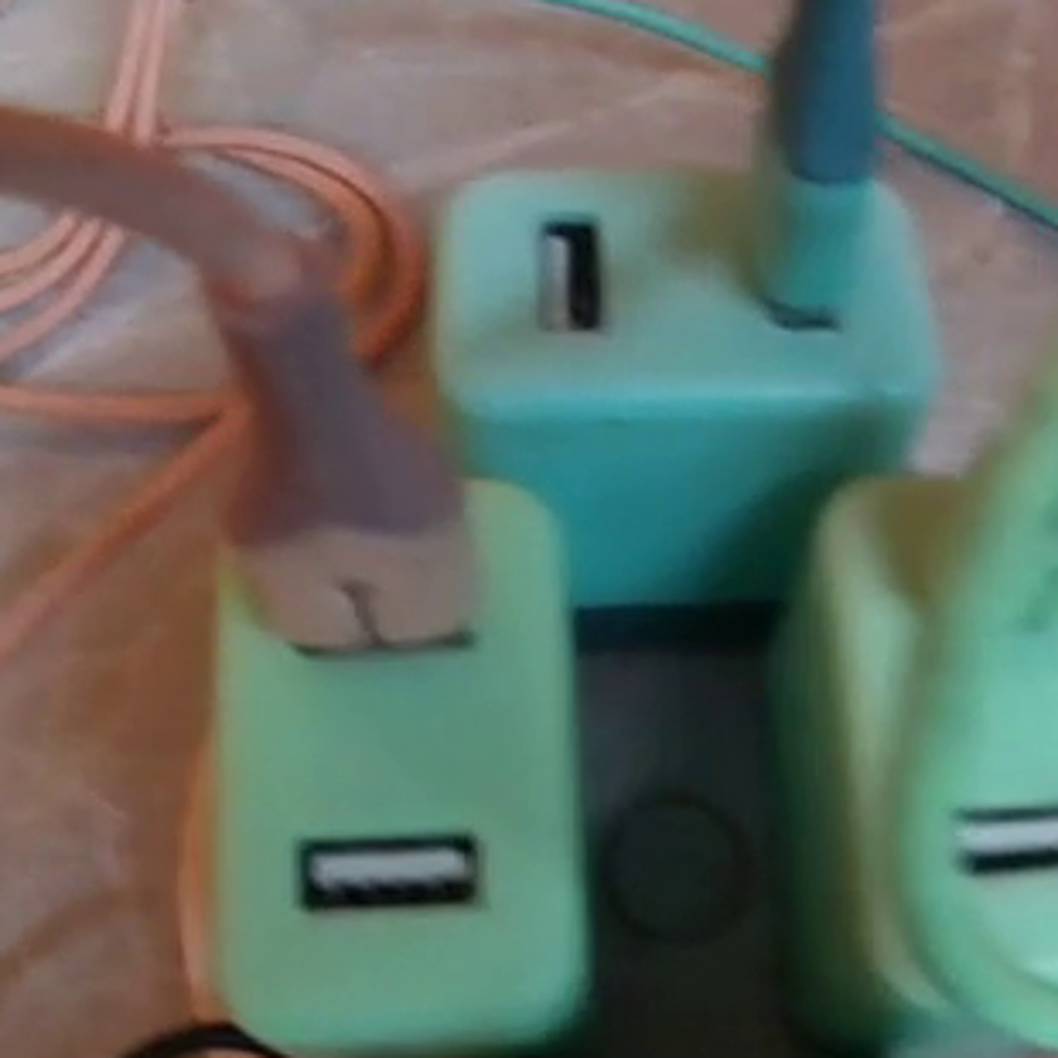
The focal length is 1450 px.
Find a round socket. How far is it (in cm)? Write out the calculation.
Position in the image: (691, 831)
Endpoints: (677, 793), (677, 943)
Span in the image = 943 − 793 = 150 px
Physical span ≈ 1.3 cm
Distance = focal length × physical span ÷ span in the image = 1450 × 1.3 ÷ 150 = 12.6 cm
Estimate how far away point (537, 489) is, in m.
0.113
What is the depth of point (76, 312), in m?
0.192
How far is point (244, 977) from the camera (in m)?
0.092
